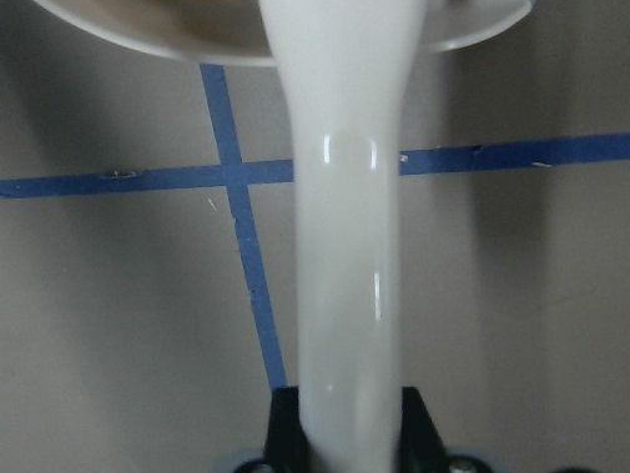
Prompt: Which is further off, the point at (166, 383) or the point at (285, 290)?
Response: point at (166, 383)

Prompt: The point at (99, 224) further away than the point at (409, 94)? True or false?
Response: true

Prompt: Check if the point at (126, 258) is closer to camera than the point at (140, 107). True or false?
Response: false

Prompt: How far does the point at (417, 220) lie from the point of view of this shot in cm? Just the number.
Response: 23.2

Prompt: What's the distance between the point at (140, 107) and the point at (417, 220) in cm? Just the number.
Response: 12.3

